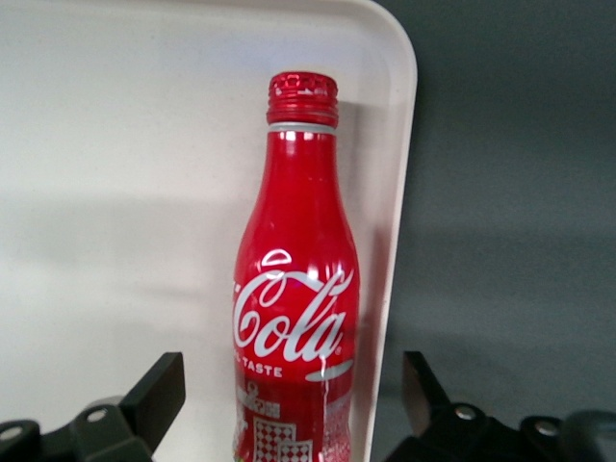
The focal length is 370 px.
Operator: Check whether the bottle near (296, 290) lies at a greater depth than the tray near (125, 145).
Robot: No
Operator: Check whether the surface at (186, 414) lies at a greater depth than the surface at (421, 370).
Robot: Yes
Operator: Check whether the surface at (139, 186) lies at a greater depth than the surface at (239, 360).
Robot: Yes
